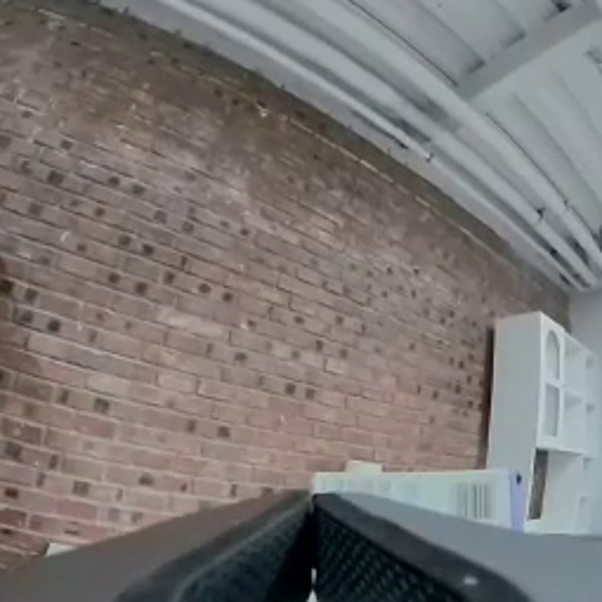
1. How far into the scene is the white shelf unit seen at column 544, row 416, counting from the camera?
Its depth is about 61.8 inches.
